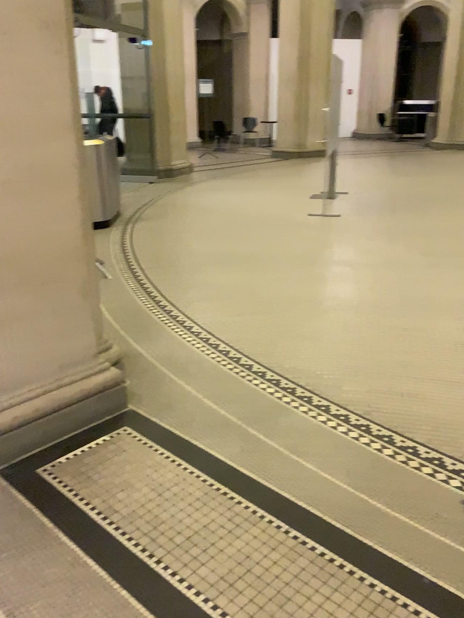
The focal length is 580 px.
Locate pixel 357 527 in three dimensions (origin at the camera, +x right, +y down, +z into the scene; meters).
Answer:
(0.47, 0.82, 2.17)

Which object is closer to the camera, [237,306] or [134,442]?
[134,442]

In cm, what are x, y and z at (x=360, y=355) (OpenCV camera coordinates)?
(79, 29, 358)

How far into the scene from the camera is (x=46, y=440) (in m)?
2.68

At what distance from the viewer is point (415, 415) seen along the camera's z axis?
9.60ft

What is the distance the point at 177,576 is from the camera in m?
1.95

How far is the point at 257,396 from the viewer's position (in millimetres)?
3131

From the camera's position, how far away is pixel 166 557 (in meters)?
2.03

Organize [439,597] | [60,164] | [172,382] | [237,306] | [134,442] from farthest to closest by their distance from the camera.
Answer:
[237,306] > [172,382] > [134,442] > [60,164] > [439,597]

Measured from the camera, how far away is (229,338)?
3848mm

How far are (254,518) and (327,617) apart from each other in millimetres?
497

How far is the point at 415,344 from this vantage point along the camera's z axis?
3.72 meters

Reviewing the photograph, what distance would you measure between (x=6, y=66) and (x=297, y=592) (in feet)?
7.17

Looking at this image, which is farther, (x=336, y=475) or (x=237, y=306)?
(x=237, y=306)

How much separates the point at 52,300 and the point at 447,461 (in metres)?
1.90

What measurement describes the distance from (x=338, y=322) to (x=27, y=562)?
2657mm

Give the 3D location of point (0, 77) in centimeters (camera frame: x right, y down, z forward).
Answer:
(-89, -89, 224)

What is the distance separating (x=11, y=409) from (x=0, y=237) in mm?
757

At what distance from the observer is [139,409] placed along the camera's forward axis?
299 cm

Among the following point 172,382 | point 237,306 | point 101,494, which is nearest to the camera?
point 101,494

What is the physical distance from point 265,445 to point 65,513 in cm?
93

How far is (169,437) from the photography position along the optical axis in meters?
2.75
